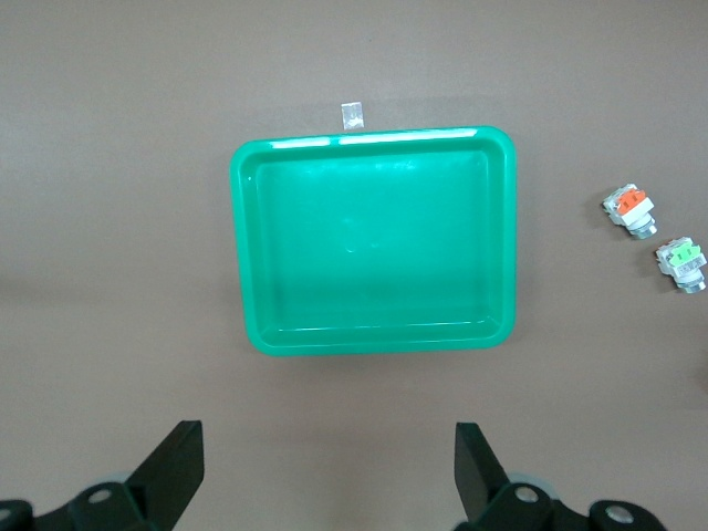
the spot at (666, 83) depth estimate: 0.489 m
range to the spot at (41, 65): 0.512 m
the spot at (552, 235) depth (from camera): 0.527 m
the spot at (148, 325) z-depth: 0.570 m
